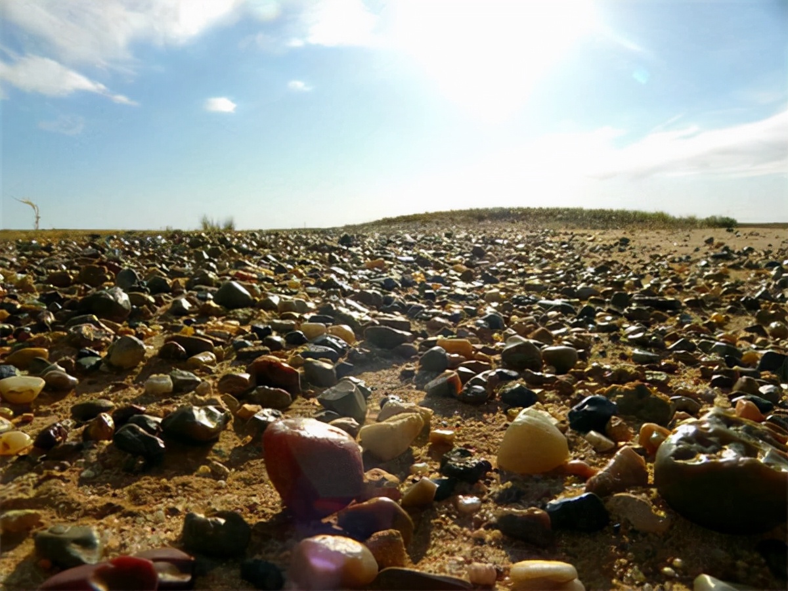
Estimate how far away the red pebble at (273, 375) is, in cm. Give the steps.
Edge pixels: (247, 368), (300, 382)
True size ≈ 3.5 cm
Apparent size = √((300 - 247)² + (382 - 368)²) = 55 px
Focal length ≈ 580 px
Depth = focal length · true size / apparent size = 580 · 3.5 / 55 = 36.9 cm
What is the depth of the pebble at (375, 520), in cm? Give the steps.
Edge pixels: (337, 517), (413, 522)
True size ≈ 3.0 cm
Apparent size = √((413 - 337)² + (522 - 517)²) = 76 px
Depth = focal length · true size / apparent size = 580 · 3.0 / 76 = 22.9 cm
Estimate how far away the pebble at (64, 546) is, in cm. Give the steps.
Edge pixels: (34, 546), (102, 546)
True size ≈ 2.3 cm
Apparent size = 102 - 34 = 68 px
Depth = focal length · true size / apparent size = 580 · 2.3 / 68 = 19.6 cm
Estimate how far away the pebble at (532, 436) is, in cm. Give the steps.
Edge pixels: (498, 450), (569, 450)
True size ≈ 3.5 cm
Apparent size = 569 - 498 = 71 px
Depth = focal length · true size / apparent size = 580 · 3.5 / 71 = 28.6 cm
